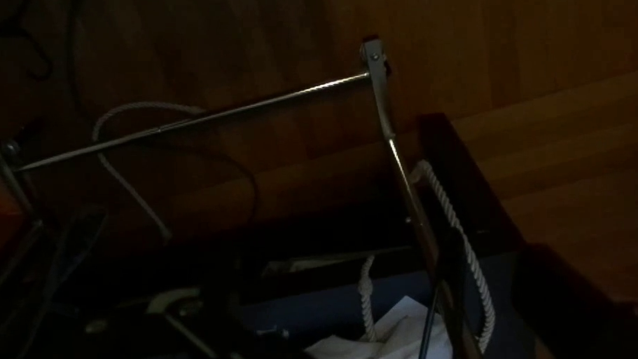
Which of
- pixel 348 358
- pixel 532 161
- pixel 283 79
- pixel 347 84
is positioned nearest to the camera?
pixel 348 358

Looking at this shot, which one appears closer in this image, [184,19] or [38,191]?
[184,19]

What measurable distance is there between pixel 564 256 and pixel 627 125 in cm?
31.5

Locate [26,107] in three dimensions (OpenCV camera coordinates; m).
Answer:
(-0.592, -0.146, 1.006)

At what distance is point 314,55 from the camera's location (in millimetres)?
988

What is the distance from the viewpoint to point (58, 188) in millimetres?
1097

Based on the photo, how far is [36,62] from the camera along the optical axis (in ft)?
3.17

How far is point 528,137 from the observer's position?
1.07 meters

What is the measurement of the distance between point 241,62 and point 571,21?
60.3 cm

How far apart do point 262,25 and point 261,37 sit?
0.071 ft

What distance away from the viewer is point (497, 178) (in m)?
1.11

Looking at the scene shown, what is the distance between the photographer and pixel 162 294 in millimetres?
961

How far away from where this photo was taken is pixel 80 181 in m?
1.09

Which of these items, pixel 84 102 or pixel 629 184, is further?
pixel 629 184

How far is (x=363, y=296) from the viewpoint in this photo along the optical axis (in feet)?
2.11

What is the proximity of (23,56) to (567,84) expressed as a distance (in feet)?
3.43

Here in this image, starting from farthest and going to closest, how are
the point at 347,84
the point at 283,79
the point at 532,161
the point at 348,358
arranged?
the point at 532,161, the point at 283,79, the point at 347,84, the point at 348,358

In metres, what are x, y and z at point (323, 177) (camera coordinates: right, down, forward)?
(0.009, -0.003, 1.103)

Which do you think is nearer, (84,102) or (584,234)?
(84,102)

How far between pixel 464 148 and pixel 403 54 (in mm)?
225

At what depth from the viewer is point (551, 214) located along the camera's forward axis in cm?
115.4

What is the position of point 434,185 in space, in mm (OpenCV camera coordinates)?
(153, 8, 699)

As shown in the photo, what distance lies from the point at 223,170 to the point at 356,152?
282 millimetres
